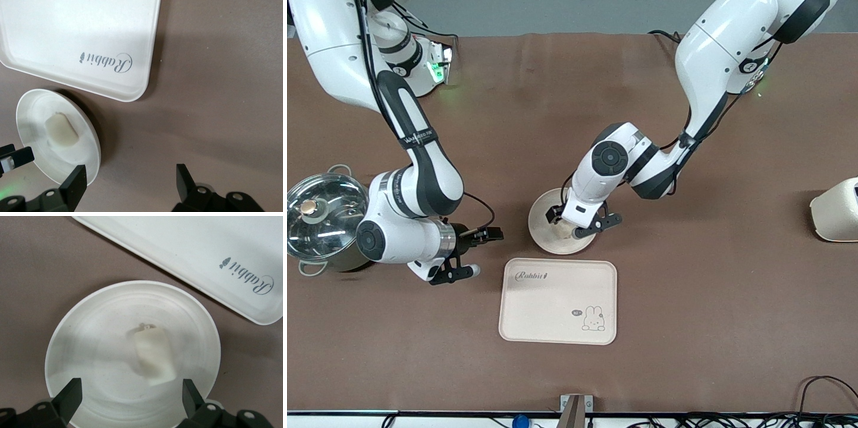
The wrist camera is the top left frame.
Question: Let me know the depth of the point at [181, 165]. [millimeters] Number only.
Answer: 144

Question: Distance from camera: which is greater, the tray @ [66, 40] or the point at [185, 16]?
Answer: tray @ [66, 40]

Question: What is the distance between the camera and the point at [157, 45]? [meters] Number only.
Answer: 0.207

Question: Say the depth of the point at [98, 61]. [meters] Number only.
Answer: 0.245

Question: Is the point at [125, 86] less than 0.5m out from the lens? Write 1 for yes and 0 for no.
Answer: 1

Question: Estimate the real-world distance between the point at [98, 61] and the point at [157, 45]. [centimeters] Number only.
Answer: 9.0

